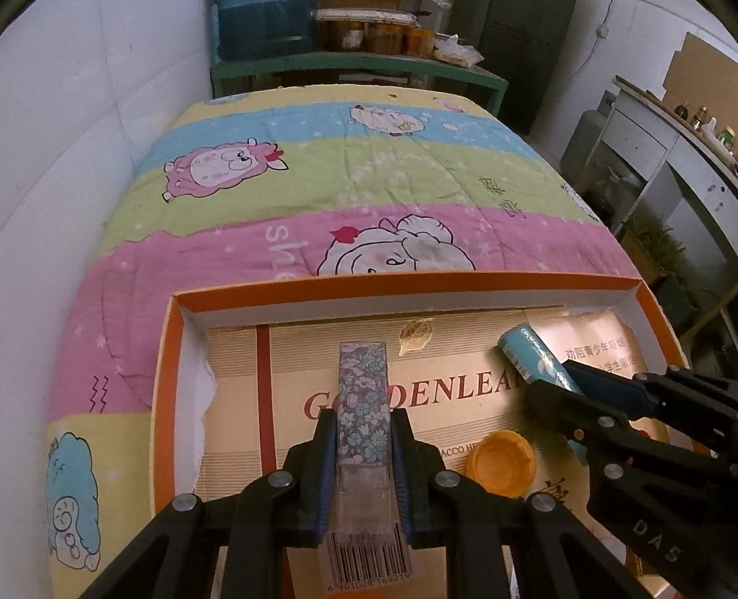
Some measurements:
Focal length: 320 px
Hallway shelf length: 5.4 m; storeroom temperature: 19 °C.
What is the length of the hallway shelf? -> 5.4 m
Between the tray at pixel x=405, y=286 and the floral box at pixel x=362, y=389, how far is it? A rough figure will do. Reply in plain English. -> The segment joining the floral box at pixel x=362, y=389 and the tray at pixel x=405, y=286 has a length of 5 centimetres.
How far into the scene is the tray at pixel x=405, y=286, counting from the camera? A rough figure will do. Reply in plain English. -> The distance between the lens and the tray at pixel x=405, y=286 is 14 centimetres.
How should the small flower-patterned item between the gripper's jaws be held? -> Gently, without squeezing it hard.
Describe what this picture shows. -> A black gripper holds a small floral-patterned item over a shallow cardboard box, with a striped cover decorated with cartoon sheep behind it.
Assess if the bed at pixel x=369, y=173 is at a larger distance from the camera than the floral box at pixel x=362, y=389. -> Yes.
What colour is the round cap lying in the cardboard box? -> The round cap is orange.
